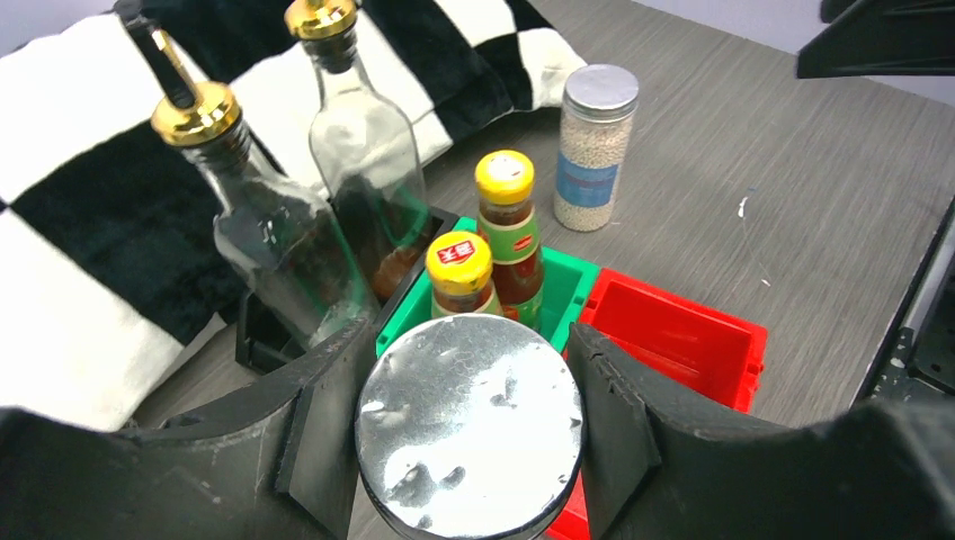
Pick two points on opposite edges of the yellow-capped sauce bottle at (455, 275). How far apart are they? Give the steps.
True span ≈ 3.0 cm
Opposite edges: (430, 278), (491, 271)
Span in pixels = √((491 - 430)² + (278 - 271)²) = 61 px
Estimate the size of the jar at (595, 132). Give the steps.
True span ≈ 15.2 cm
Opposite edges: (584, 230), (604, 64)
Span in pixels = √((604 - 584)² + (230 - 64)²) = 167 px
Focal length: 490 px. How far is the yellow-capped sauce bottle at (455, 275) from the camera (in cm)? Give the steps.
Depth = focal length · true span / span in pixels = 490 · 3.0 / 61 = 24.1 cm
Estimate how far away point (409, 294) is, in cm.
36.4
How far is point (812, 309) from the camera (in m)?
0.419
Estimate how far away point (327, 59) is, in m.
0.254
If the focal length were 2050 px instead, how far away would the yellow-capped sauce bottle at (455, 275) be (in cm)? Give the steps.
Depth = focal length · true span / span in pixels = 2050 · 3.0 / 61 = 100.8 cm
